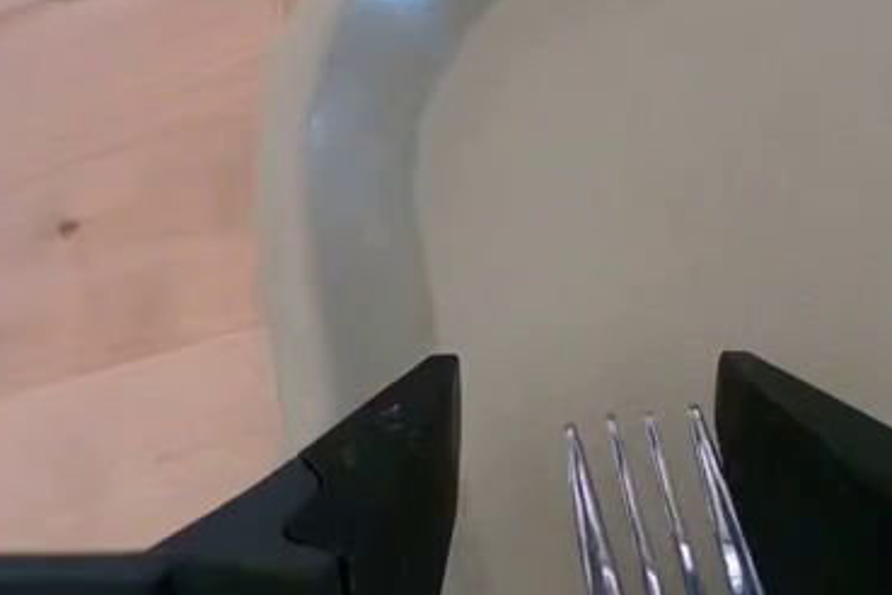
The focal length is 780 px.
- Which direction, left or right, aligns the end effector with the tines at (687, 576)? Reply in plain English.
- Compared with the jaws, the tines at (687, 576) is off to the right.
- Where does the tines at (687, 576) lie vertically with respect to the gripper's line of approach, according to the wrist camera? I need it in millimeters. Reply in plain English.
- Looking through the wrist camera, the vertical separation between the gripper's forward line and the tines at (687, 576) is 28 mm down.
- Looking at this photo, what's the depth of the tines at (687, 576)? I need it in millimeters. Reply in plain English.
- Relative to the camera, the tines at (687, 576) sits at a depth of 116 mm.
